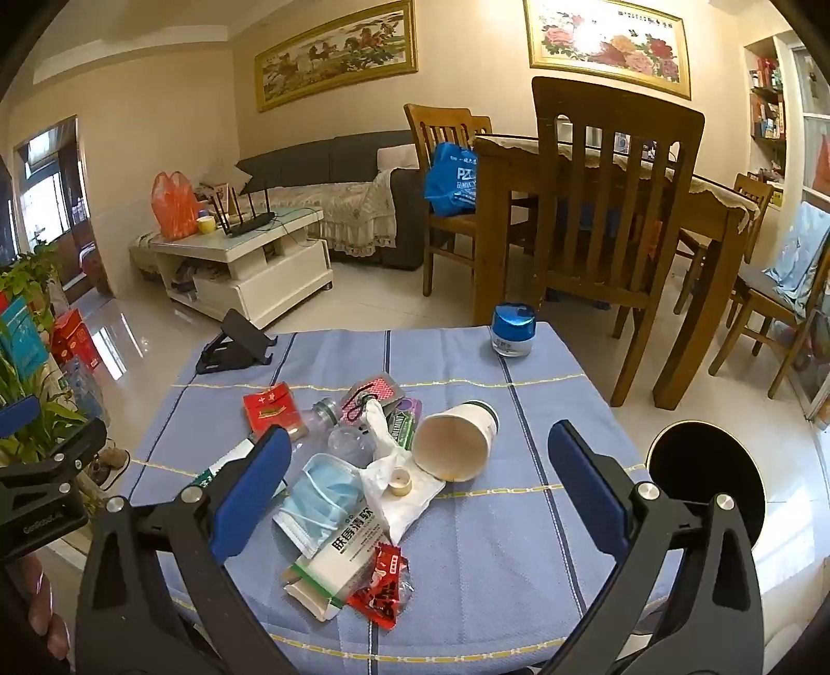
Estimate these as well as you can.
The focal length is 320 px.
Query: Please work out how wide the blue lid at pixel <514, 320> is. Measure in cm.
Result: 6.1
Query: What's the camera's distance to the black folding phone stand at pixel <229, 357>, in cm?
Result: 45.9
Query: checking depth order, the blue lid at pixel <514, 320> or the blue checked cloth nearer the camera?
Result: blue checked cloth
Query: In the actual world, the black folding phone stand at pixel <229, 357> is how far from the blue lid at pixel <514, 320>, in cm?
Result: 44.8
